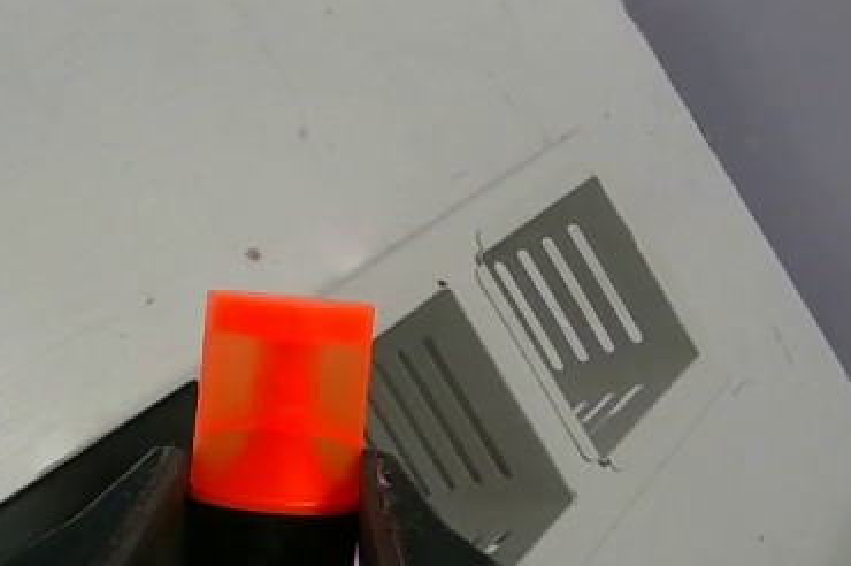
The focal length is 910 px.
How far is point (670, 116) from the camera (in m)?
0.61
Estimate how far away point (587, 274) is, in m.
0.32
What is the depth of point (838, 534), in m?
0.57
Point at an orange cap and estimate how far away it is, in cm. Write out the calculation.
Pixel: (284, 369)
Edges: (273, 511), (291, 297)
Size in pixels = √((291 - 273)² + (511 - 297)²) = 215 px
True size ≈ 3.1 cm
Distance from the camera = focal length · true size / size in pixels = 910 · 3.1 / 215 = 13.1 cm
